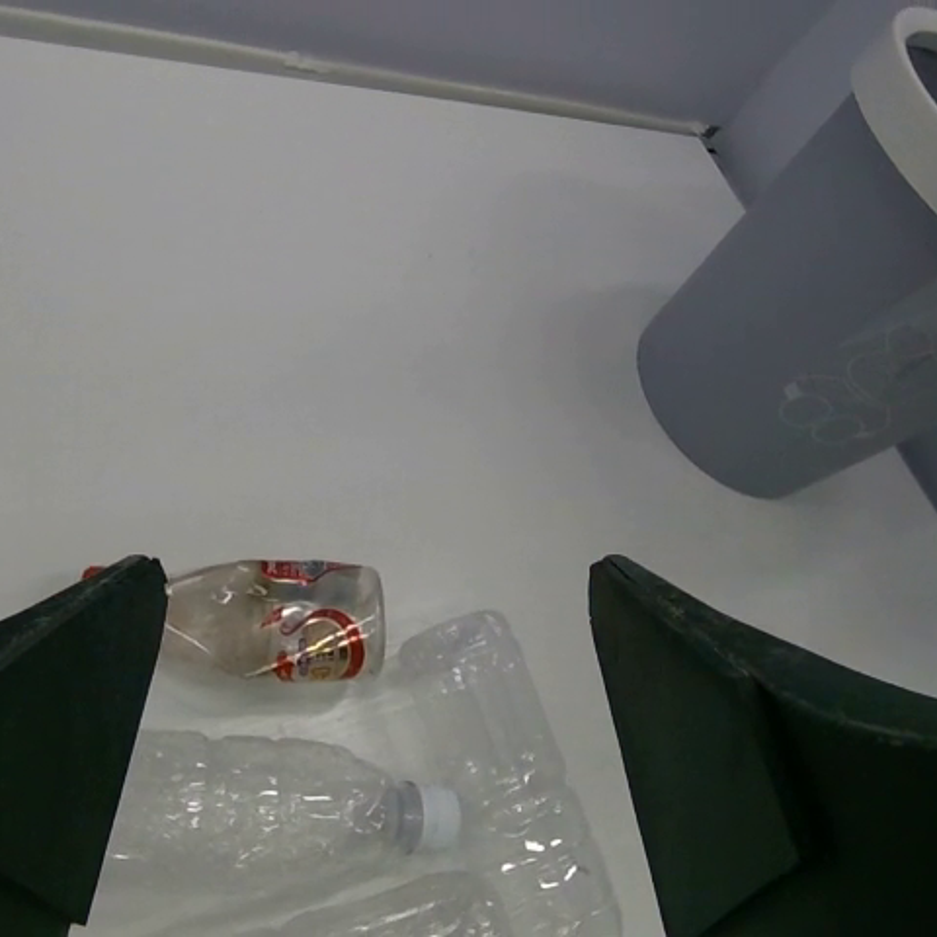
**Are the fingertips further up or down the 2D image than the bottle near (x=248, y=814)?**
up

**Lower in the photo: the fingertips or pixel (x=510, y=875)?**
pixel (x=510, y=875)

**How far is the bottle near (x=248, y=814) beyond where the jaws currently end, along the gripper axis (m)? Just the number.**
0.017

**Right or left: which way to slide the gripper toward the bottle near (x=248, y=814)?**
left

